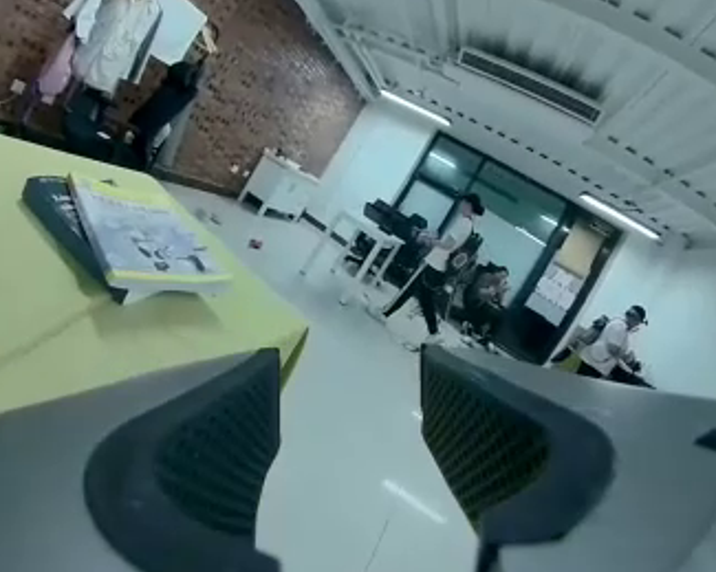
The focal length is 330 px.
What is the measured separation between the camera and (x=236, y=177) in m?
3.96

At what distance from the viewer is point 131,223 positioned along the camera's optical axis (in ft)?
1.45

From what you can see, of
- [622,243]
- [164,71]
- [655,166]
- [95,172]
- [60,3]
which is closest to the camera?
[95,172]

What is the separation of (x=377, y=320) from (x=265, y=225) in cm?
183.9

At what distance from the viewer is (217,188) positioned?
3.79m

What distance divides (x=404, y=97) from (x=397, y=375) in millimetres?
4145

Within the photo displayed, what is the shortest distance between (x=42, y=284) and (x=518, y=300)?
565.1 centimetres

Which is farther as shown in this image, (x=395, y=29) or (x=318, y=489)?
(x=395, y=29)

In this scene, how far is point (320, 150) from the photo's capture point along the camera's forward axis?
5.17 meters

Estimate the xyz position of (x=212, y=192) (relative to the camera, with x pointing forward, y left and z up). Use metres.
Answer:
(3.783, 1.812, 1.096)

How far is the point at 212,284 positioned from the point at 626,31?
2.64 m

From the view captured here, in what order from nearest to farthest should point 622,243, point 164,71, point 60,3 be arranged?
point 60,3 → point 164,71 → point 622,243

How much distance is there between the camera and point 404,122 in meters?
4.70

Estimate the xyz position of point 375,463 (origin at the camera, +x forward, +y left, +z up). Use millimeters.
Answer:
(1629, -87, -873)

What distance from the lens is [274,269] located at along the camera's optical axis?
9.848 feet

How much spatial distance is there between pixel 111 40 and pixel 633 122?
174.98 inches

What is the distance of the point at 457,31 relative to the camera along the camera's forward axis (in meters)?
2.68

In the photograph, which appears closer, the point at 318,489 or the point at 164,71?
the point at 318,489

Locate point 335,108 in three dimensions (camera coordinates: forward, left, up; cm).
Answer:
(480.2, 34.9, 282.9)

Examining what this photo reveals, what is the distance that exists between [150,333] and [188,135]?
11.047 ft

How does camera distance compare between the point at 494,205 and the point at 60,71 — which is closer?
the point at 60,71

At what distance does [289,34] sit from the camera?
3079mm

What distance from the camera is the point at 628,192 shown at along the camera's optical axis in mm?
3842
